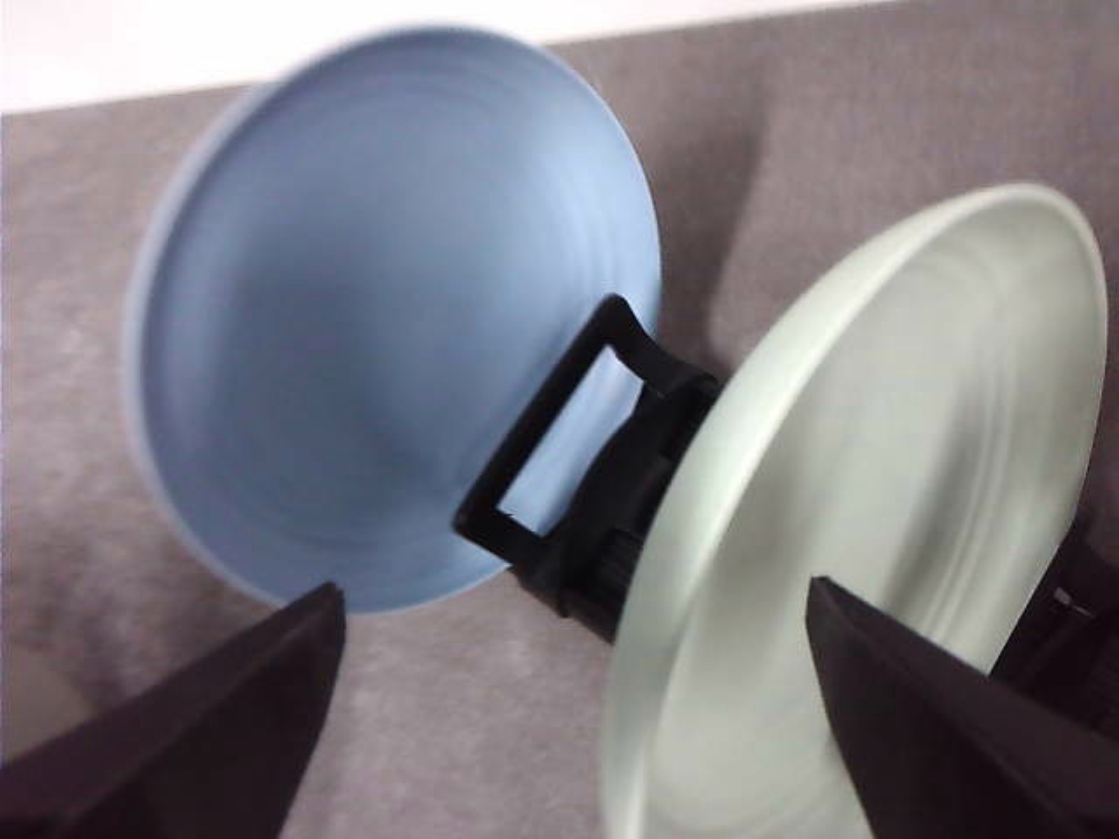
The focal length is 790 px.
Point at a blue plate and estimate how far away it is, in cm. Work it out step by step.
Location: (375, 261)
Edge pixels: (217, 570), (538, 52)
Apparent size = sqrt((538 - 217)^2 + (570 - 52)^2) = 609 px
Physical size: about 18.8 cm
Distance = focal length * physical size / apparent size = 790 * 18.8 / 609 = 24.4 cm
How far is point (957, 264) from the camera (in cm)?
19.1
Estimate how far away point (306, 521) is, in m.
0.27
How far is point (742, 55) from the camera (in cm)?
41.7
